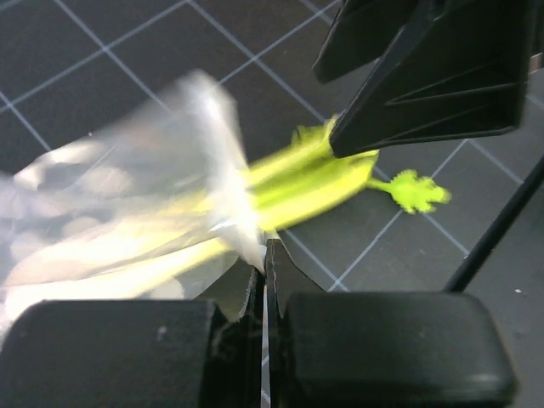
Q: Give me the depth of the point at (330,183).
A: Looks like 28.8 cm.
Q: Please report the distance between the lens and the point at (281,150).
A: About 31.9 cm from the camera.
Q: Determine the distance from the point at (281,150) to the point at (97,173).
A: It's about 16.9 cm.
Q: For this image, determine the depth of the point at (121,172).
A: It's 30.0 cm away.
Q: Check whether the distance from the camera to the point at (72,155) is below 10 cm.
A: nope
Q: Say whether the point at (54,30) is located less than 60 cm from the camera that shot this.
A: yep
